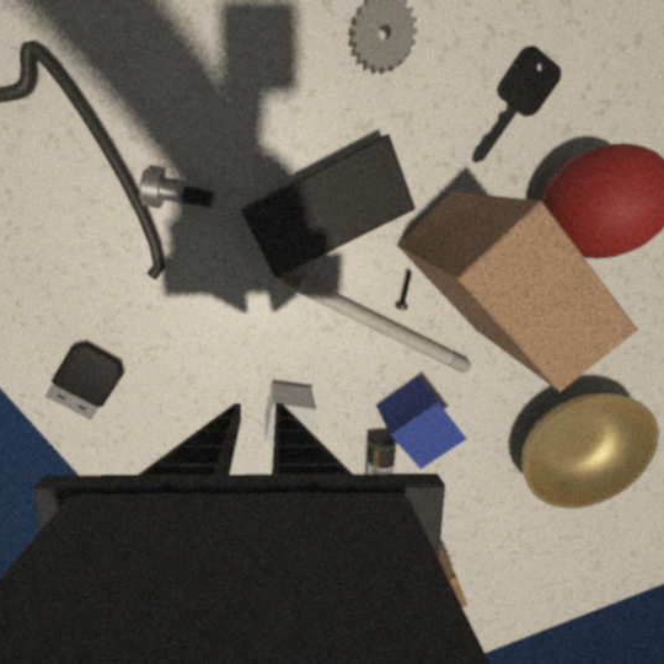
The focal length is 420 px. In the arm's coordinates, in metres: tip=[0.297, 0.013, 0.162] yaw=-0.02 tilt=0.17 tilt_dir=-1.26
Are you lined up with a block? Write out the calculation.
Block: at (294, 402)
Where the gripper would land: (258, 324)
Error right in the image ≈ 0.021 m
Error up in the image ≈ -0.043 m
Image right, in the arm's axes = (cos(yaw), sin(yaw)) = (cos(-0.02), sin(-0.02)) = (1.000, -0.020)
Image up, in the arm's axes = (-sin(yaw), cos(yaw)) = (0.020, 1.000)
Move = error right × image right + error up × image up = 0.021 × (1.000, -0.020) + (-0.043) × (0.020, 1.000) = (0.020, -0.043) m
New position = tip + move = (0.297, 0.013) + (0.020, -0.043) = (0.317, -0.030) m
Distance to move = √(0.020² + (-0.043)²) = 0.047 m
Lined up (within 0.02 m)? 0.047 ≥ 0.02, so no
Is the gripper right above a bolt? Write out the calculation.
Bolt: at (402, 304)
Where the gripper would land: (258, 324)
Error right in the image ≈ 0.088 m
Error up in the image ≈ 0.013 m
Image right, in the arm's axes = (cos(yaw), sin(yaw)) = (cos(-0.02), sin(-0.02)) = (1.000, -0.020)
Image up, in the arm's axes = (-sin(yaw), cos(yaw)) = (0.020, 1.000)
Move = error right × image right + error up × image up = 0.088 × (1.000, -0.020) + 0.013 × (0.020, 1.000) = (0.088, 0.011) m
New position = tip + move = (0.297, 0.013) + (0.088, 0.011) = (0.385, 0.024) m
Distance to move = √(0.088² + 0.011²) = 0.089 m
Lined up (within 0.02 m)? 0.089 ≥ 0.02, so no
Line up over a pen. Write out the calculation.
Pen: at (375, 322)
Where the gripper would land: (258, 324)
Error right in the image ≈ 0.071 m
Error up in the image ≈ 0.003 m
Image right, in the arm's axes = (cos(yaw), sin(yaw)) = (cos(-0.02), sin(-0.02)) = (1.000, -0.020)
Image up, in the arm's axes = (-sin(yaw), cos(yaw)) = (0.020, 1.000)
Move = error right × image right + error up × image up = 0.071 × (1.000, -0.020) + 0.003 × (0.020, 1.000) = (0.071, 0.002) m
New position = tip + move = (0.297, 0.013) + (0.071, 0.002) = (0.368, 0.015) m
Distance to move = √(0.071² + 0.002²) = 0.071 m
Lined up before the move (within 0.02 m)? 0.071 ≥ 0.02, so no
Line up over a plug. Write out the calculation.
Plug: at (85, 379)
Where the gripper would land: (258, 324)
Error right in the image ≈ -0.106 m
Error up in the image ≈ -0.031 m
Image right, in the arm's axes = (cos(yaw), sin(yaw)) = (cos(-0.02), sin(-0.02)) = (1.000, -0.020)
Image up, in the arm's axes = (-sin(yaw), cos(yaw)) = (0.020, 1.000)
Move = error right × image right + error up × image up = -0.106 × (1.000, -0.020) + (-0.031) × (0.020, 1.000) = (-0.107, -0.029) m
New position = tip + move = (0.297, 0.013) + (-0.107, -0.029) = (0.190, -0.016) m
Distance to move = √((-0.107)² + (-0.029)²) = 0.111 m
Lined up before the move (within 0.02 m)? 0.111 ≥ 0.02, so no
